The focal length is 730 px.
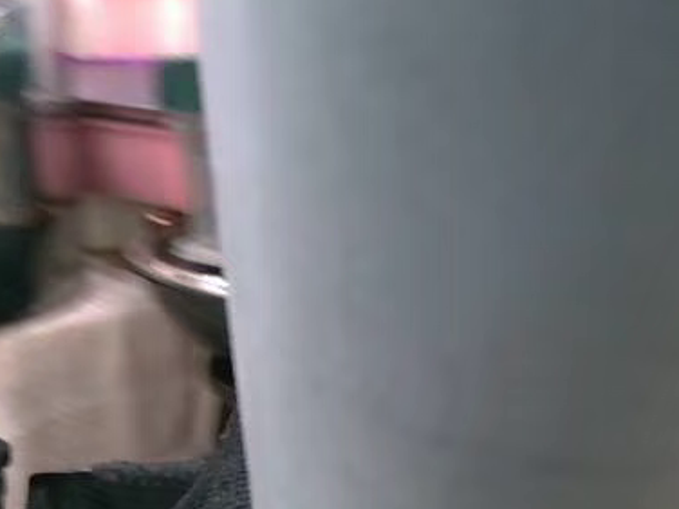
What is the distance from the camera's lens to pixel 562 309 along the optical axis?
0.042m

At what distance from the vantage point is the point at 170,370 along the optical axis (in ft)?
2.844

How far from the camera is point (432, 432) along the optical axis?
4.8 centimetres

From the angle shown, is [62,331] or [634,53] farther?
[62,331]

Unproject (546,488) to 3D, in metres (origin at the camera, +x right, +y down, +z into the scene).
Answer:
(0.014, 0.015, 0.047)

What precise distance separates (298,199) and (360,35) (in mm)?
12

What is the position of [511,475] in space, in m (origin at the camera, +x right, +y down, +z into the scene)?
(0.011, 0.015, 0.047)

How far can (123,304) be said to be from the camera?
2.766 feet

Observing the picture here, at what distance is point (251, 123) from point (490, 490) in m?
0.030

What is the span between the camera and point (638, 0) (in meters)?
0.037

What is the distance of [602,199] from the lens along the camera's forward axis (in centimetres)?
3.9

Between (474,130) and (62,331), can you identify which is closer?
(474,130)

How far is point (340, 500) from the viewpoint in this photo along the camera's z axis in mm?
54

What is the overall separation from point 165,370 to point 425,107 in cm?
86.2

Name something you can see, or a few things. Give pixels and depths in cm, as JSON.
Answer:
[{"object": "leg", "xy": [540, 333], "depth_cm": 4.3}]

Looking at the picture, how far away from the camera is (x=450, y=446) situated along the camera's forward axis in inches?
1.88
